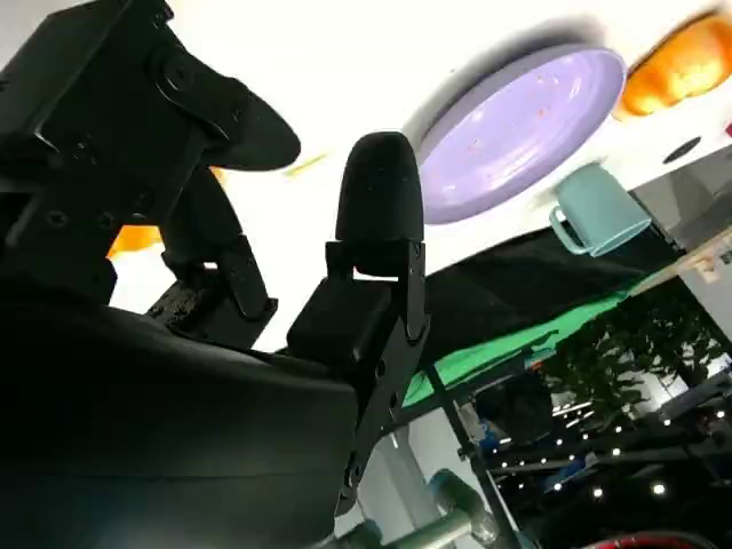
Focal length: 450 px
point (670, 454)-point (265, 89) closer to camera: Point (265, 89)
more remote of point (239, 56) and point (478, 177): Point (478, 177)
depth reading for point (466, 29): 25.6 cm
viewer distance to point (514, 416): 324.8 cm
